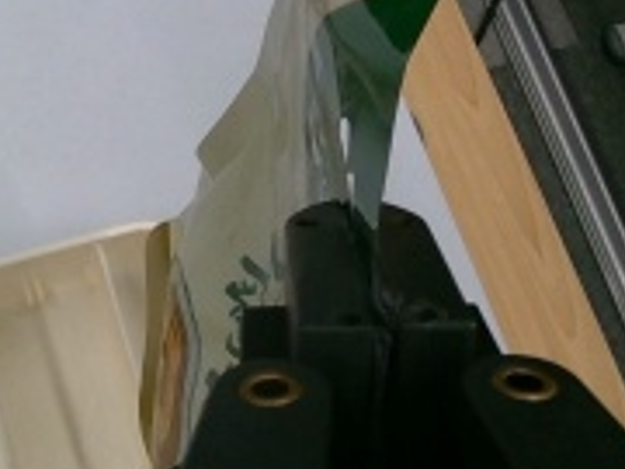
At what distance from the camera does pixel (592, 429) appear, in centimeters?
6.6 cm.
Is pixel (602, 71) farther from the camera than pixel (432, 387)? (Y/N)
Y
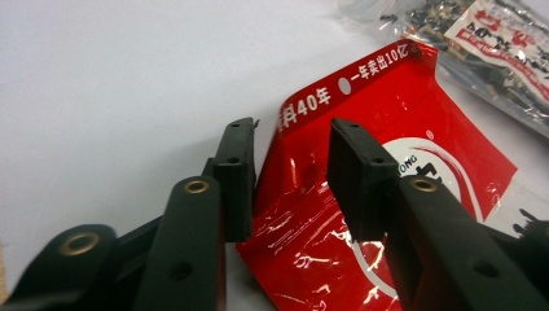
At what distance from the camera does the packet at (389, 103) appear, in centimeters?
13.4 cm.
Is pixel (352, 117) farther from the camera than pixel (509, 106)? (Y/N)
N
